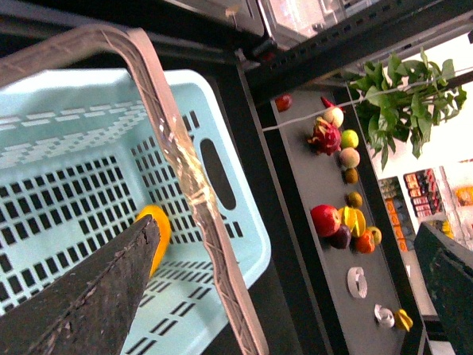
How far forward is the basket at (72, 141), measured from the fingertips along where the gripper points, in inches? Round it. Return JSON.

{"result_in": 11}

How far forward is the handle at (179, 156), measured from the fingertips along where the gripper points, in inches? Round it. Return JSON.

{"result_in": 4}

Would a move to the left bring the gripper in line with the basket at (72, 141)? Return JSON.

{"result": true}

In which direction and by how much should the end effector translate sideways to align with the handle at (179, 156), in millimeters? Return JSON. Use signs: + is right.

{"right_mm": -59}

